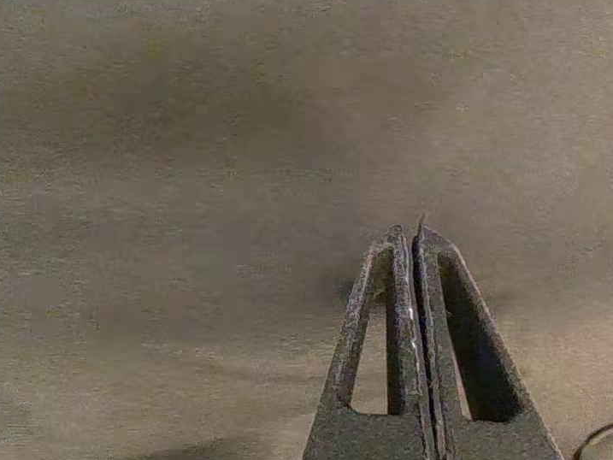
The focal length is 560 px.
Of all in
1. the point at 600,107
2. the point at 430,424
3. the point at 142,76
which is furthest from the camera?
the point at 600,107

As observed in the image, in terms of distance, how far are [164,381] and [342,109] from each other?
0.239 ft

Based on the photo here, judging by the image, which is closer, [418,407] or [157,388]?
[418,407]

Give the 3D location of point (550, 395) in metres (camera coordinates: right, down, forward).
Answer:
(0.077, 0.053, 0.167)

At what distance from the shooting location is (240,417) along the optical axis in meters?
0.129

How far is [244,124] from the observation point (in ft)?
0.404

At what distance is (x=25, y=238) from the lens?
11.2cm

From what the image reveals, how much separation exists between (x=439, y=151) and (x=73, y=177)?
0.085 m

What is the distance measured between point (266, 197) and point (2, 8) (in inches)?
2.31

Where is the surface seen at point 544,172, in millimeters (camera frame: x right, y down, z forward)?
(68, -17, 155)

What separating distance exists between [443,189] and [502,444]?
0.082m

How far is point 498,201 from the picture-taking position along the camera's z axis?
151mm

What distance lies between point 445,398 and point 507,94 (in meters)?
0.097

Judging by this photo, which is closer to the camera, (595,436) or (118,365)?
(118,365)

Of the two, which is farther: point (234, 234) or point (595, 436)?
point (595, 436)

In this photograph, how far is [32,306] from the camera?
0.371ft

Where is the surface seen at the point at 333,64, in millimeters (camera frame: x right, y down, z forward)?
(6, -37, 128)

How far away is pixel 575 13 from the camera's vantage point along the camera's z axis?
151mm

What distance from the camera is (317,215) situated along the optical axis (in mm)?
133

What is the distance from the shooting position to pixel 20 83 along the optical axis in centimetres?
10.7

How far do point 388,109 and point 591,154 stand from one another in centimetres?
7.1

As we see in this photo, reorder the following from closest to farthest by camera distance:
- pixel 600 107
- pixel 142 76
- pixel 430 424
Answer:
pixel 430 424
pixel 142 76
pixel 600 107

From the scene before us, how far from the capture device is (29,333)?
11.3 centimetres
